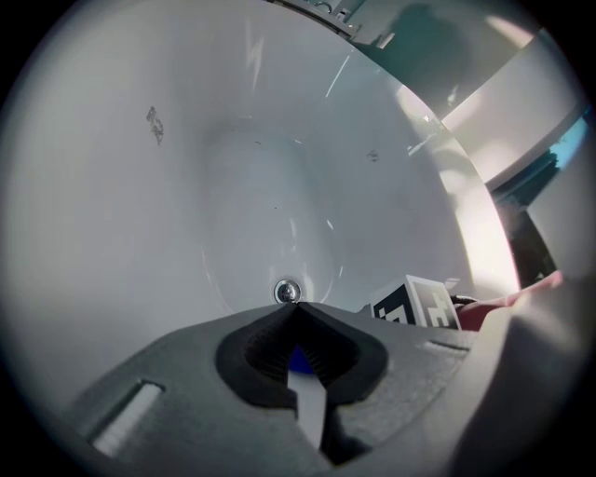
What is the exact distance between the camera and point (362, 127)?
36.9 cm

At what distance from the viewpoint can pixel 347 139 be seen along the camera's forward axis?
41.1 centimetres

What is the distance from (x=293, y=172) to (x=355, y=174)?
21.2 cm

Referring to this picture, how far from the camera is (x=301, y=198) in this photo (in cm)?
44.8

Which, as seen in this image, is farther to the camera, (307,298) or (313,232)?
(313,232)

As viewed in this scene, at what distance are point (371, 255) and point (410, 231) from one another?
0.376ft

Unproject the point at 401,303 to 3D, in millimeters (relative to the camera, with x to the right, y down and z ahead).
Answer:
(91, 58, 98)

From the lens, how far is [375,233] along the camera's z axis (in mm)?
343

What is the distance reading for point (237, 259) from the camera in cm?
31.2

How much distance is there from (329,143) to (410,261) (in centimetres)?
46.8

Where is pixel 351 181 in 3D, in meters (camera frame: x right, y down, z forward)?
(0.171, -0.172, 0.406)

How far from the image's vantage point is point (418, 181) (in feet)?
0.860

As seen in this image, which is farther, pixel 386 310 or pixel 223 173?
pixel 223 173

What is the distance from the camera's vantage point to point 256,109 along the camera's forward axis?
1.525 feet

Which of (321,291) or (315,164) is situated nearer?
(321,291)

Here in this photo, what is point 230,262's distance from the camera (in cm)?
30.4

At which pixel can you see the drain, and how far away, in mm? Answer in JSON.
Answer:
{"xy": [287, 291], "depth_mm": 330}

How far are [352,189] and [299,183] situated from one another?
17.8 centimetres
